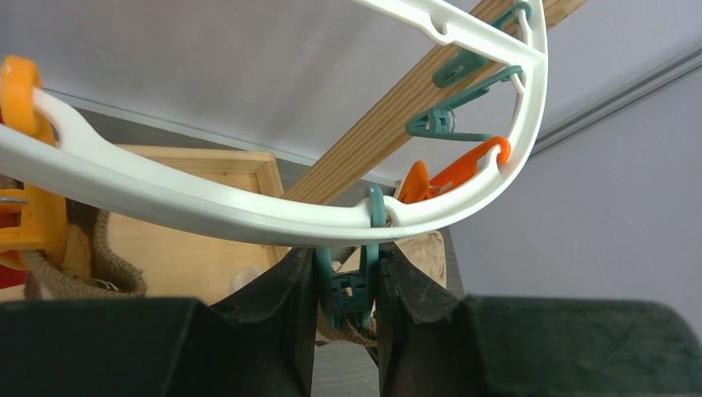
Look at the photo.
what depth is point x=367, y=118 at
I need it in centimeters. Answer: Around 34.7 cm.
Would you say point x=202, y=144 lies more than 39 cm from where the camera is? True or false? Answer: true
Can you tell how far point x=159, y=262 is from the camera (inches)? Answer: Point x=159, y=262 sits about 17.7 in away.
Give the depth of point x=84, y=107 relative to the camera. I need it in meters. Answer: 0.484 m from the camera.
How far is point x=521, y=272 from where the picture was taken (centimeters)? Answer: That's 71.6 cm.
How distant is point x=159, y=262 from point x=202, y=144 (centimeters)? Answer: That's roughly 20.8 cm.
